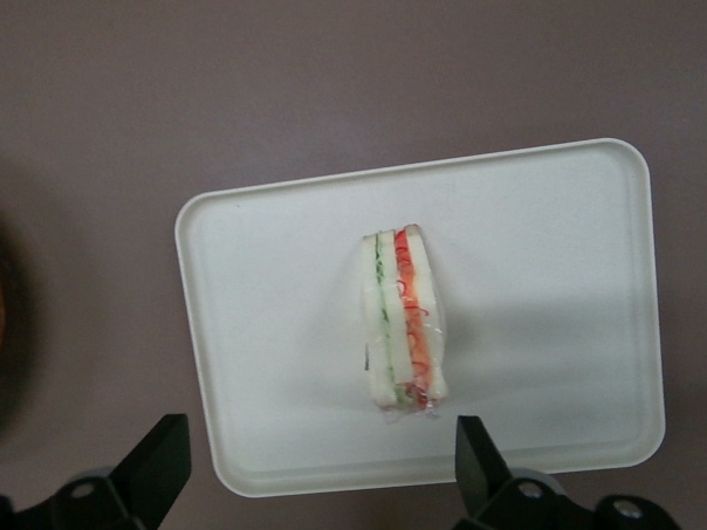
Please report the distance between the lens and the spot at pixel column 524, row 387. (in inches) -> The camera sees the spot at pixel column 524, row 387 at a depth of 14.6 in.
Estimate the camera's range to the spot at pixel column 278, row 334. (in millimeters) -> Along the camera's viewing axis, the spot at pixel column 278, row 334 is 387 mm out.
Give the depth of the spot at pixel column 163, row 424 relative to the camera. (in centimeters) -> Along the camera's viewing axis, the spot at pixel column 163, row 424 is 13.7 cm out.
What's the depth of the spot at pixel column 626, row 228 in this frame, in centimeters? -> The distance between the lens and the spot at pixel column 626, row 228 is 35.4 cm.
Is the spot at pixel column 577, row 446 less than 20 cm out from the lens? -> Nope
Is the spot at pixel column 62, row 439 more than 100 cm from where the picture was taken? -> Nope
